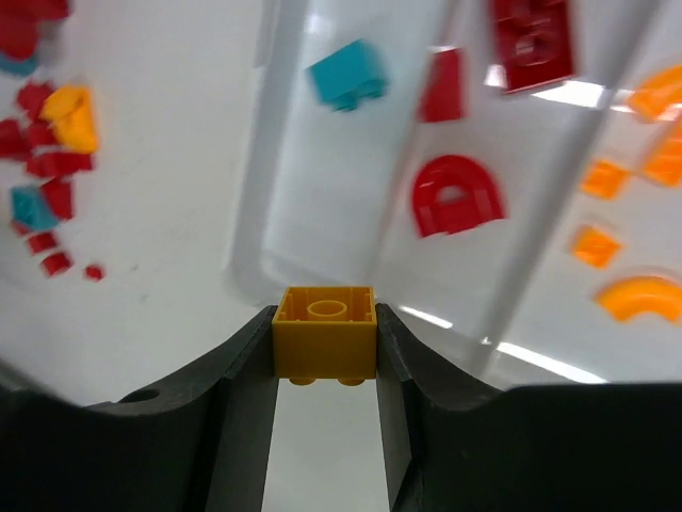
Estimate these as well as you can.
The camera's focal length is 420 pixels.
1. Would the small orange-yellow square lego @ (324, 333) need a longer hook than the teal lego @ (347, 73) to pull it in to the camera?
no
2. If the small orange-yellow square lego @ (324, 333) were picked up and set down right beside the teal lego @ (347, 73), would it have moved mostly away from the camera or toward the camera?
away from the camera
